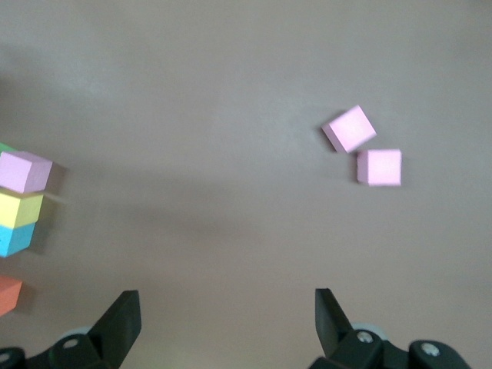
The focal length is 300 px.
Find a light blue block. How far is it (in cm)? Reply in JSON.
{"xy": [14, 238], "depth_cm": 57.3}
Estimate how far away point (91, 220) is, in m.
0.621
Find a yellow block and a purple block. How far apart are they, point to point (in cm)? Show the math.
Yellow block: at (19, 207), depth: about 55.9 cm
Purple block: at (24, 171), depth: about 54.8 cm
Offset in the image plane: about 7.2 cm
Depth offset = 55.9 - 54.8 = 1.1 cm
Distance = sqrt(offset in the image plane^2 + depth offset^2) = sqrt(7.2^2 + 1.1^2) = 7.3 cm
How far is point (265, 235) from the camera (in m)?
0.617
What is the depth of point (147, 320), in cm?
64.3
